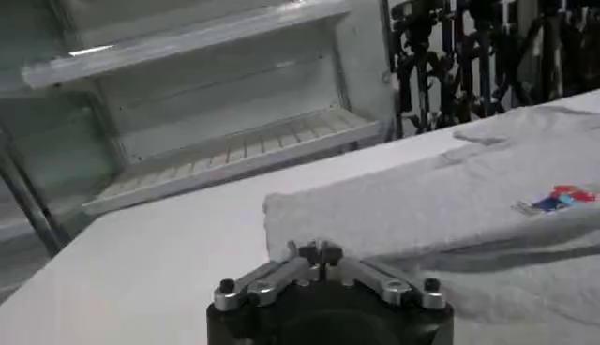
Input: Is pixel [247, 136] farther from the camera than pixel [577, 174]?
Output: yes
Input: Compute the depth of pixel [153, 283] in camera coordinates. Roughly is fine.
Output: Maybe 34 cm.
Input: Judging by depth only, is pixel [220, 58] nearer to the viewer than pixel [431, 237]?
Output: no
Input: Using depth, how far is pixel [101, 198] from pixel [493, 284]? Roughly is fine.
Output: Roughly 100 cm in a straight line.
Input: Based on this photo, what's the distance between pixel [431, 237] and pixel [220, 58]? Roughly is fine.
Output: I'd say 108 cm.
